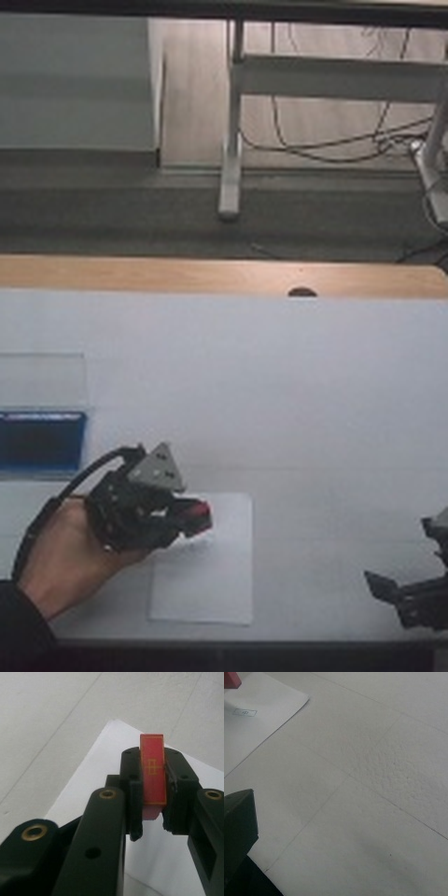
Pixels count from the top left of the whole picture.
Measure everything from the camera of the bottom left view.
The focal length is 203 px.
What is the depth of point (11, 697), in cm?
18.7
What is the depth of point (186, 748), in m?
0.181
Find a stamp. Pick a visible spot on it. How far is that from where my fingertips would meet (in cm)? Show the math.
Where the fingertips would meet: at (144, 775), depth ≈ 10.8 cm
Stamp: at (152, 770), depth ≈ 10.1 cm
Forward = object depth - fingertip depth = 10.1 - 10.8 = -0.7 cm
Right of the fingertips ≈ 0.4 cm
Down from the fingertips ≈ -0.2 cm
Distance = √(forward² + right² + down²) = √((-0.7)² + 0.4² + (-0.2)²) = 0.8 cm
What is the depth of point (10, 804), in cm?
15.1
